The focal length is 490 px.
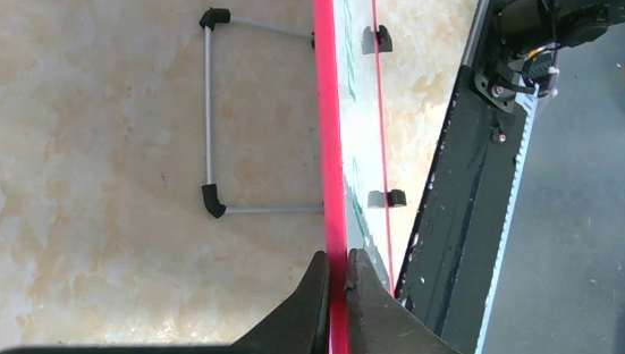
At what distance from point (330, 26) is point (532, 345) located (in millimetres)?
519

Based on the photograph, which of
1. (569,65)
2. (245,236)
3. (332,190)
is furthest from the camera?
(569,65)

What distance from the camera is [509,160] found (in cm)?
55.8

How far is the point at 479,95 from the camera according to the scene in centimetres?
54.0

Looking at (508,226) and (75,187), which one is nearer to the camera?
(75,187)

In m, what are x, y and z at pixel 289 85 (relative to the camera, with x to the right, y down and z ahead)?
(-0.018, -0.075, 0.412)

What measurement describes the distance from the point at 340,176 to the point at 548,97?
56.3 centimetres

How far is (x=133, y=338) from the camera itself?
0.326 meters

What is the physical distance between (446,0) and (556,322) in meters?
0.401

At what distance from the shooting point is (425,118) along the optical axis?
0.498 meters

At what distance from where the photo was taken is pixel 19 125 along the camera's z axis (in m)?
0.309

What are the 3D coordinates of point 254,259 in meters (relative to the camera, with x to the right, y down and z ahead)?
(-0.044, 0.063, 0.378)

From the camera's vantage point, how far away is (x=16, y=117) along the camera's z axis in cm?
30.9

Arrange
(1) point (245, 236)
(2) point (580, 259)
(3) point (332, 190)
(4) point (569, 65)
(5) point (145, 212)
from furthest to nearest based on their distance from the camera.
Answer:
(4) point (569, 65) > (2) point (580, 259) > (1) point (245, 236) > (5) point (145, 212) > (3) point (332, 190)

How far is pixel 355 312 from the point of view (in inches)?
3.69

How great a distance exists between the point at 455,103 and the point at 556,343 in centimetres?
31.6

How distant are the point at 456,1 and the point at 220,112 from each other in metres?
0.321

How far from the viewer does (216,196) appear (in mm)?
362

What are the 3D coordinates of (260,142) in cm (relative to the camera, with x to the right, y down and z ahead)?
(-4.0, -2.7, 39.2)

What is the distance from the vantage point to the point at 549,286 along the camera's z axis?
0.572m

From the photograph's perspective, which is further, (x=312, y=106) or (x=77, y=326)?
(x=312, y=106)

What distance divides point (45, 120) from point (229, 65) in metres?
0.135

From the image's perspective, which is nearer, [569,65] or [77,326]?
[77,326]
